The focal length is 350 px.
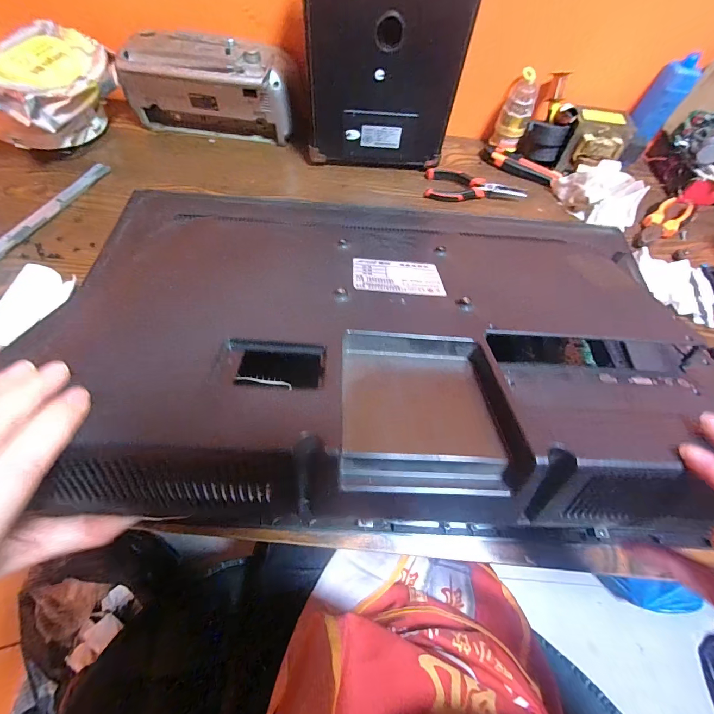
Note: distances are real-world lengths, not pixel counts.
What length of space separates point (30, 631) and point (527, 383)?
97.9 centimetres

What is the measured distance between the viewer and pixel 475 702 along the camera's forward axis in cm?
26.3

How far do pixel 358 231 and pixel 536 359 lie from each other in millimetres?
234

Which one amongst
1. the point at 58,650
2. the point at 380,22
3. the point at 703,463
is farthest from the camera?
the point at 58,650

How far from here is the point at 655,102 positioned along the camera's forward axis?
0.534 meters

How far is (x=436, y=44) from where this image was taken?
0.435m

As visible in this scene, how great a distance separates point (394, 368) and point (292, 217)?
273 mm

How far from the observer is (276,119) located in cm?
54.0

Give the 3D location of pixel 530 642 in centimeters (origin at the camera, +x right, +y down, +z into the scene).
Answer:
(21.6, 35.7, 43.2)

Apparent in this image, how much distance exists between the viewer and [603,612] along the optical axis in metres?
0.893

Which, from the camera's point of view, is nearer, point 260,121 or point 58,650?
point 260,121

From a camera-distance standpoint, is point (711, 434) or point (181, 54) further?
point (181, 54)

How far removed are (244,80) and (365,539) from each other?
609 millimetres

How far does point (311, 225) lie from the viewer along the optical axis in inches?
15.12

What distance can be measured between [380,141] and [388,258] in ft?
0.987

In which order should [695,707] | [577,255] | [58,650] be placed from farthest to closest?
[695,707] > [58,650] > [577,255]

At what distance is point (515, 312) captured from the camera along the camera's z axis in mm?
283

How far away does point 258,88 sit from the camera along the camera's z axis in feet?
1.628

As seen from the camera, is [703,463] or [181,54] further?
[181,54]

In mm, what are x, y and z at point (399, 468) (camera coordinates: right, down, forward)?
(23, 61, 190)

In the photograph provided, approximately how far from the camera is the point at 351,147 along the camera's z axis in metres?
0.538

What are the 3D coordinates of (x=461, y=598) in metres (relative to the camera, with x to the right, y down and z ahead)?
(0.139, 0.321, 0.460)

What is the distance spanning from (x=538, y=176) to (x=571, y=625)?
1.119 metres
